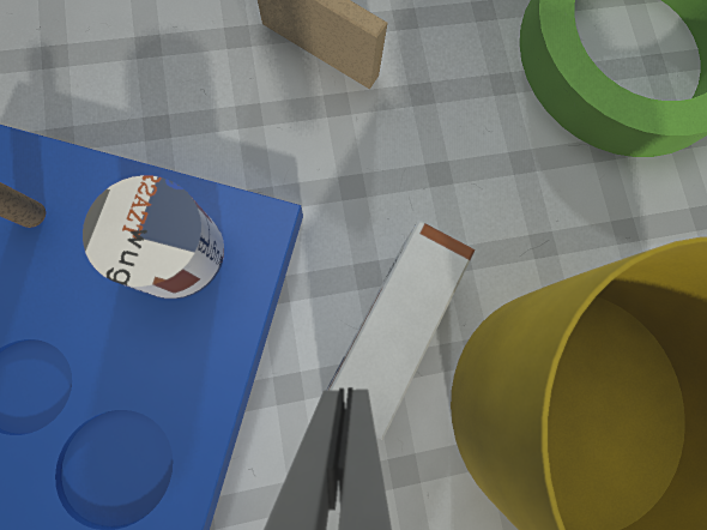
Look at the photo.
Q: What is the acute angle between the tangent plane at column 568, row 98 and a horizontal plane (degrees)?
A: 90
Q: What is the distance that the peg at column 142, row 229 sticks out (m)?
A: 0.035
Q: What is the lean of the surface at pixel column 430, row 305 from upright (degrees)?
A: 90
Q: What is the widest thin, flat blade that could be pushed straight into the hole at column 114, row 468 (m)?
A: 0.038
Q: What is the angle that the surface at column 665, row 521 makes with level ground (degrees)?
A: 89
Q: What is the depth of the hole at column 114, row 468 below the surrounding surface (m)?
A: 0.004
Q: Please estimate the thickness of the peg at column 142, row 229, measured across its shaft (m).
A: 0.035
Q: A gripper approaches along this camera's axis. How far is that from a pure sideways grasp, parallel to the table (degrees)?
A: 80
